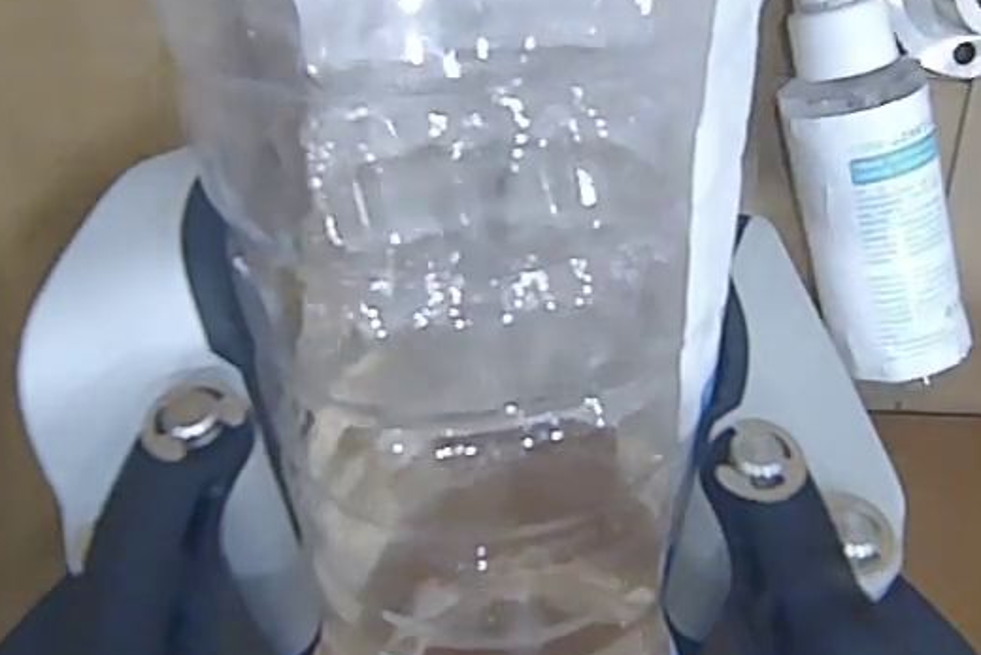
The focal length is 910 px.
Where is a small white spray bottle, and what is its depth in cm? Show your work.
Position in the image: (859, 121)
Edge pixels: (790, 158), (935, 133)
Size in pixels = sqrt((935 - 790)^2 + (158 - 133)^2) = 147 px
Physical size: about 4.3 cm
Distance from the camera = focal length * physical size / size in pixels = 910 * 4.3 / 147 = 26.6 cm
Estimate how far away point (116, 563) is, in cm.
8.0
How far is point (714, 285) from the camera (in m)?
0.10
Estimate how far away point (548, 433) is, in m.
0.10
